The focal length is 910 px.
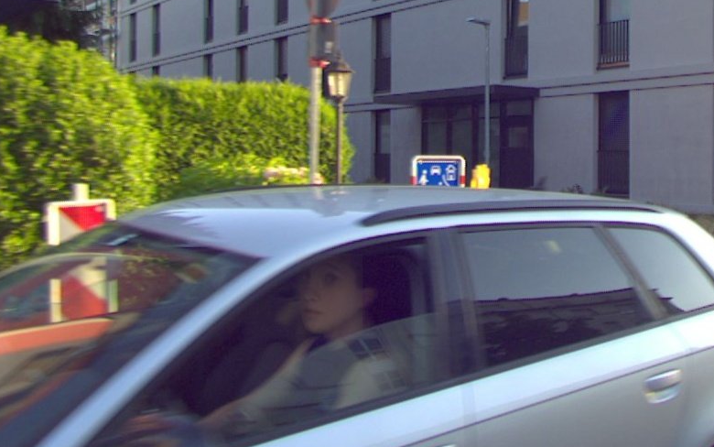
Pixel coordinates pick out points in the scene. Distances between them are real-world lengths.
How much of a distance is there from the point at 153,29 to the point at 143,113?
1597 inches

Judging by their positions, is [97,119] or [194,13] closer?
[97,119]

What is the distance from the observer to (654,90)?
1904 cm

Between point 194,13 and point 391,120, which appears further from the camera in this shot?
point 194,13

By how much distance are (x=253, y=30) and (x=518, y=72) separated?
1568 centimetres

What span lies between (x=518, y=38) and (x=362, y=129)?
25.7ft

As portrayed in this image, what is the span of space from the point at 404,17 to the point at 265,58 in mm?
9555

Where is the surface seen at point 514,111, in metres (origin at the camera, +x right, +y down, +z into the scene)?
(4.51, -3.07, 25.36)

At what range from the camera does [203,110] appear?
30.8 feet

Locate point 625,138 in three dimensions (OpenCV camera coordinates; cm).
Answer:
(616, -186, 2011)

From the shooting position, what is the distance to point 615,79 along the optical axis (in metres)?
20.0

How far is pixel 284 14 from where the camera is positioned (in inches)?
1352

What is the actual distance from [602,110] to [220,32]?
22271 millimetres

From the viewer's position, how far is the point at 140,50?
156ft

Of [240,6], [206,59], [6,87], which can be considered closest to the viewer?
[6,87]

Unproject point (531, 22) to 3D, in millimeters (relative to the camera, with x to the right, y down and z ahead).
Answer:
(4400, -4886, 22391)

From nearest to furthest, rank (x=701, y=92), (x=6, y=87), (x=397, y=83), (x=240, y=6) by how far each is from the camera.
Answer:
(x=6, y=87) < (x=701, y=92) < (x=397, y=83) < (x=240, y=6)

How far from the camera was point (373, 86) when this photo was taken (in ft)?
95.6

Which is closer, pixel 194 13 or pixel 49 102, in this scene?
pixel 49 102

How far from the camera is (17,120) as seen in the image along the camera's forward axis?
20.7 ft

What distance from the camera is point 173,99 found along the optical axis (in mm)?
9296

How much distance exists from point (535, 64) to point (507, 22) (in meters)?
1.81

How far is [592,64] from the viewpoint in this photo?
20.6 metres
